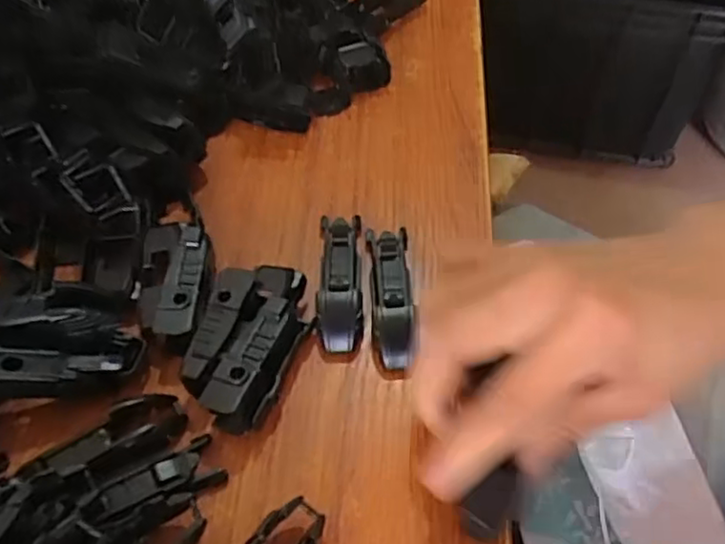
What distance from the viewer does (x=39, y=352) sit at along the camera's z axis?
0.258 meters

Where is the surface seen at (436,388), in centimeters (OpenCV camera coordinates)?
(2.5, 4.0, 22.5)

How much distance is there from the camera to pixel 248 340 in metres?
0.261

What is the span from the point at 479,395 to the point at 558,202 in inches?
39.42

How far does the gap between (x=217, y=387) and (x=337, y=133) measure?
16.6cm

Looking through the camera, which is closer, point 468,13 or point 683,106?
point 468,13

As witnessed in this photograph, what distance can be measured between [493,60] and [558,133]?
0.198 meters

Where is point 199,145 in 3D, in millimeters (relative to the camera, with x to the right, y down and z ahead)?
(-80, -62, 333)

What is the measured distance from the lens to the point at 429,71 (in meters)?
0.391

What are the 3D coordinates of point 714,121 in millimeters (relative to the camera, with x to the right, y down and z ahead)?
(578, -247, 1072)

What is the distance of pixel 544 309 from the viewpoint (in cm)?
21.0

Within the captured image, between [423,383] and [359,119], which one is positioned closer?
[423,383]

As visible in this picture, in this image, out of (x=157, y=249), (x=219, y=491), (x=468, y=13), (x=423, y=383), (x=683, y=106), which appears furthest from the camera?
(x=683, y=106)

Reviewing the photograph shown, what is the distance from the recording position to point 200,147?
1.094 feet

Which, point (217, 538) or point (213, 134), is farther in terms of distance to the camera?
point (213, 134)

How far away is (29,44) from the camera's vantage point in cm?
32.8

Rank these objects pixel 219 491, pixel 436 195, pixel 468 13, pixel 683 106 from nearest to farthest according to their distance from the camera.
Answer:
pixel 219 491 < pixel 436 195 < pixel 468 13 < pixel 683 106

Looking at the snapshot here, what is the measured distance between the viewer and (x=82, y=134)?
32.5 cm

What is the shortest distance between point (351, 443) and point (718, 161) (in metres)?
1.071

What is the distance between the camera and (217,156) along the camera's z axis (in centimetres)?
34.9

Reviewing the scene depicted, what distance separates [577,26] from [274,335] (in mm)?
870

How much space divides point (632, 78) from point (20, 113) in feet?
3.128

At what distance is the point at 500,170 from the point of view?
1.787ft
